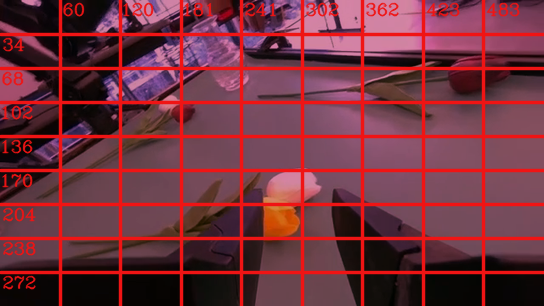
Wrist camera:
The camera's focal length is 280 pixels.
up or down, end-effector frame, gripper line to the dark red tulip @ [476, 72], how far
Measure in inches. In the end effector frame, the vertical misalignment between the approach axis and the dark red tulip @ [476, 72] is 1.4 inches up.
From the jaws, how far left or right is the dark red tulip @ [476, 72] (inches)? Taken left-right from the claw, the dark red tulip @ [476, 72] is located 6.9 inches to the right.
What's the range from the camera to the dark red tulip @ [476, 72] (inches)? Along the camera's viewing axis, the dark red tulip @ [476, 72] is 10.0 inches out.
